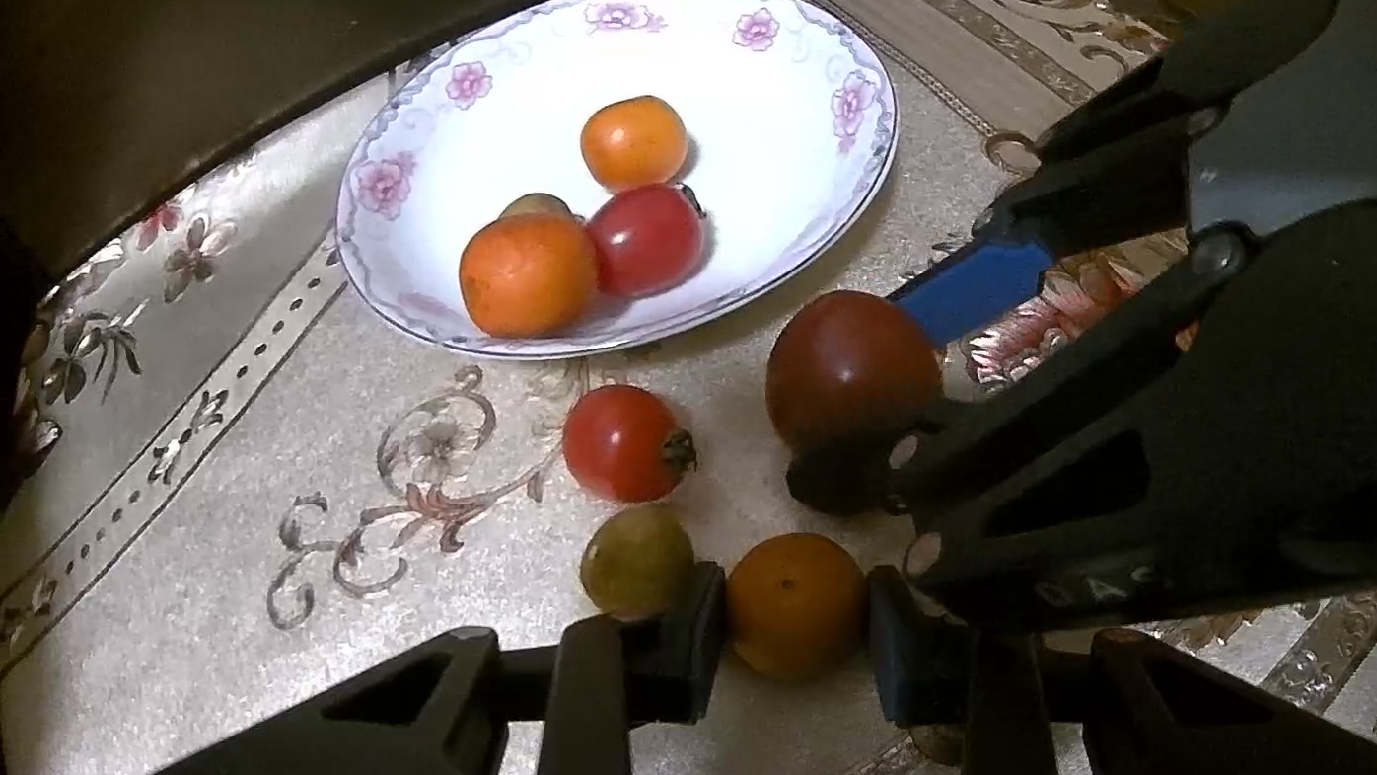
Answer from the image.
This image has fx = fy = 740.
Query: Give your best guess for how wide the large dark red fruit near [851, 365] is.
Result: About 38mm
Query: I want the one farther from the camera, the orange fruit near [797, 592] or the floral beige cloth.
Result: The floral beige cloth
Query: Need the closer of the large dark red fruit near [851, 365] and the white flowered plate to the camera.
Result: The large dark red fruit
